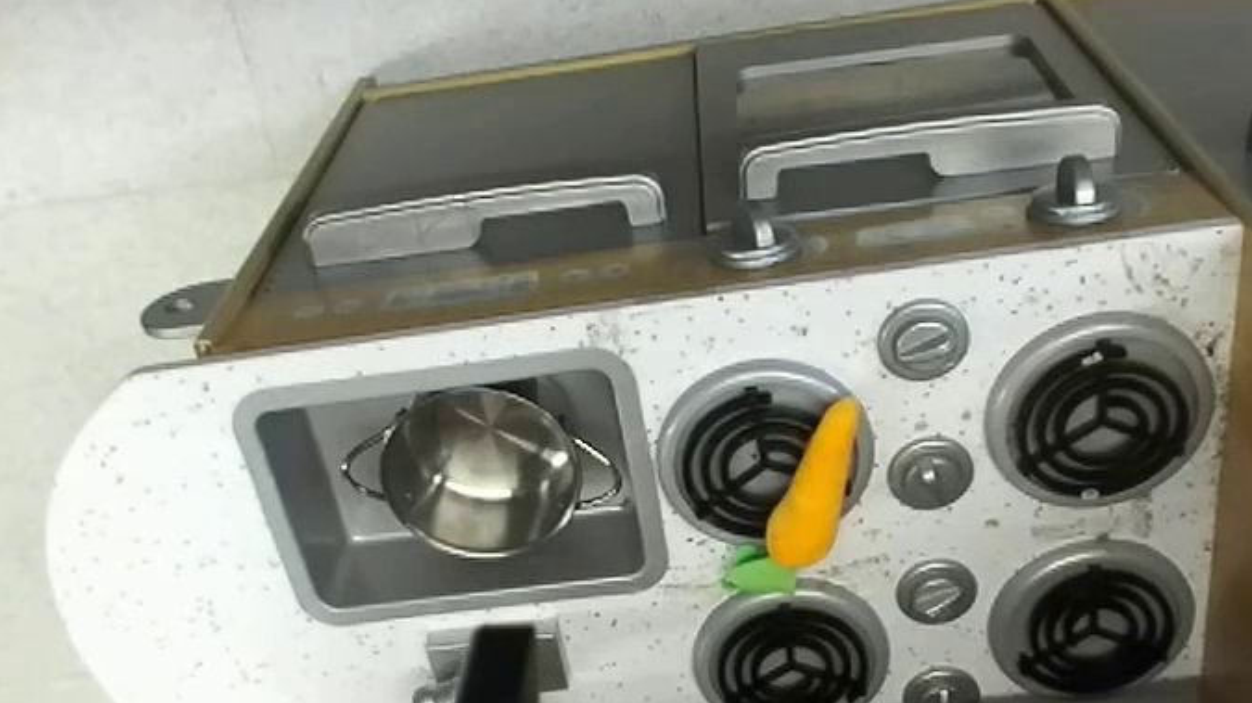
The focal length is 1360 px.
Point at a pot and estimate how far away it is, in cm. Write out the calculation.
Pixel: (483, 479)
Edge pixels: (403, 412), (556, 532)
Span in the image = √((556 - 403)² + (532 - 412)²) = 194 px
Actual span ≈ 12.7 cm
Depth = focal length · actual span / span in the image = 1360 · 12.7 / 194 = 89.0 cm
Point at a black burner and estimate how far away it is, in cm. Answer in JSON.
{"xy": [733, 464], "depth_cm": 85.3}
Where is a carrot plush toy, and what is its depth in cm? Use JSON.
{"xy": [817, 485], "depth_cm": 84.3}
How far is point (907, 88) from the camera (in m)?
1.02
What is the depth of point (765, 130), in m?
1.00
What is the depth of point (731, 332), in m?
0.81
